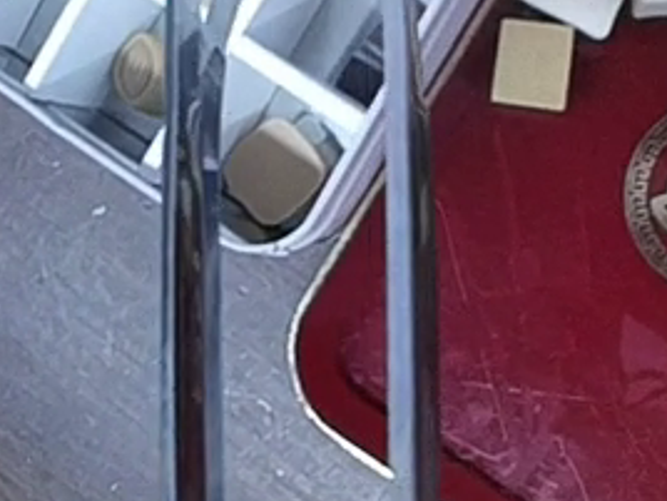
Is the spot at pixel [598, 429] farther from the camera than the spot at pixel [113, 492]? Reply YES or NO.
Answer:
NO
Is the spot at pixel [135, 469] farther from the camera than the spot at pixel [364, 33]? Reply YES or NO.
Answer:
YES
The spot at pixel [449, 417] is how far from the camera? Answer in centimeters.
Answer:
Looks like 25.4 cm.
